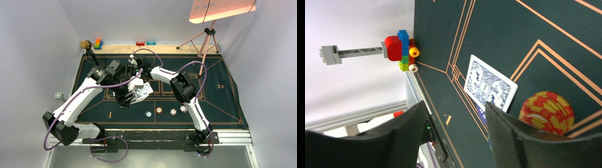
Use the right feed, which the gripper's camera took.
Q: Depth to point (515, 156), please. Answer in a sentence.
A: The distance from the camera to point (515, 156) is 0.076 meters.
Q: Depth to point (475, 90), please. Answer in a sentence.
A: The distance from the camera to point (475, 90) is 0.230 meters.
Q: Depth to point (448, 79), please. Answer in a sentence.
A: The distance from the camera to point (448, 79) is 0.313 meters.
